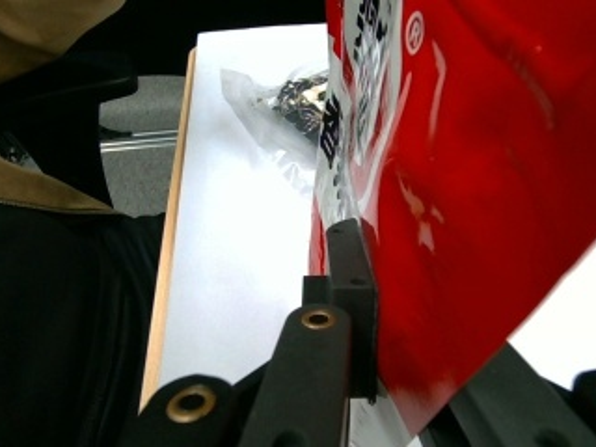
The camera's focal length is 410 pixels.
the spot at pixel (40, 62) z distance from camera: 42.4 centimeters
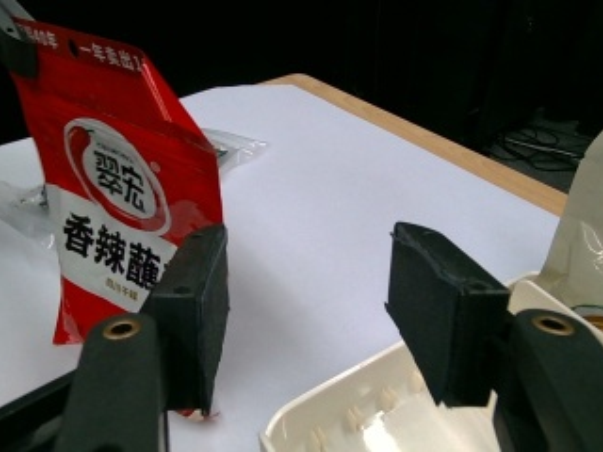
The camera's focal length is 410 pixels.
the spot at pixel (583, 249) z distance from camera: 25.3 centimeters
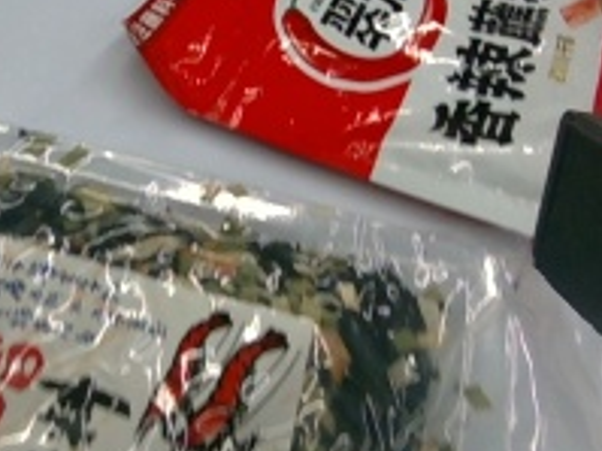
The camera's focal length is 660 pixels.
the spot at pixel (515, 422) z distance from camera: 18.1 centimeters
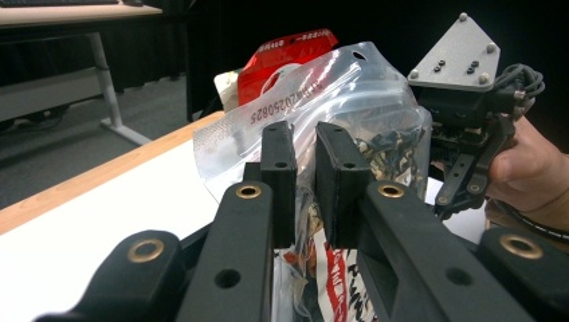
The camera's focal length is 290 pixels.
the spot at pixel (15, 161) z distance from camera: 147.7 centimeters
